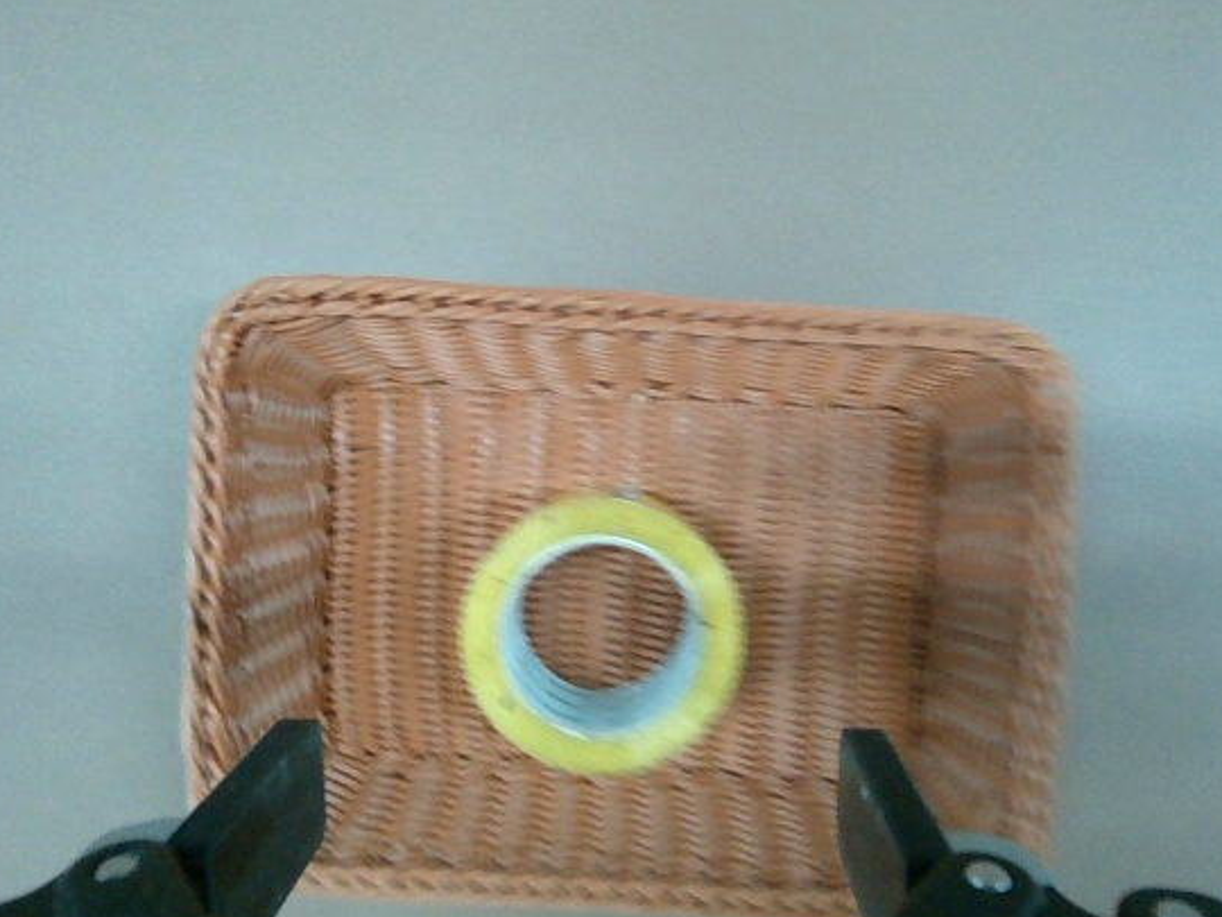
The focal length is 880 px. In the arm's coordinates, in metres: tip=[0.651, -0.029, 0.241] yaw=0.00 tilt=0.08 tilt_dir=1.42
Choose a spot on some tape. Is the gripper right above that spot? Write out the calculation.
Tape: at (582, 730)
Spot straight below the gripper: (611, 575)
Offset right in the picture ≈ -0.011 m
Offset up in the picture ≈ -0.057 m
Picture right, in the arm's axes = (cos(yaw), sin(yaw)) = (cos(0.00), sin(0.00)) = (1.000, 0.000)
Picture up, in the arm's axes = (-sin(yaw), cos(yaw)) = (0.000, 1.000)
Move = offset right × picture right + offset up × picture up = -0.011 × (1.000, 0.000) + (-0.057) × (0.000, 1.000) = (-0.011, -0.057) m
New position = tip + move = (0.651, -0.029) + (-0.011, -0.057) = (0.640, -0.086) m
Distance to move = √((-0.011)² + (-0.057)²) = 0.058 m
Lined up (within 0.02 m)? 0.058 ≥ 0.02, so no
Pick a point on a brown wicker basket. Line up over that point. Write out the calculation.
Brown wicker basket: at (870, 463)
Spot straight below the gripper: (611, 575)
Offset right in the picture ≈ 0.119 m
Offset up in the picture ≈ 0.049 m
Picture right, in the arm's axes = (cos(yaw), sin(yaw)) = (cos(0.00), sin(0.00)) = (1.000, 0.000)
Picture up, in the arm's axes = (-sin(yaw), cos(yaw)) = (0.000, 1.000)
Move = offset right × picture right + offset up × picture up = 0.119 × (1.000, 0.000) + 0.049 × (0.000, 1.000) = (0.119, 0.049) m
New position = tip + move = (0.651, -0.029) + (0.119, 0.049) = (0.770, 0.020) m
Distance to move = √(0.119² + 0.049²) = 0.129 m
Lined up already (within 0.02 m)? 0.129 ≥ 0.02, so no
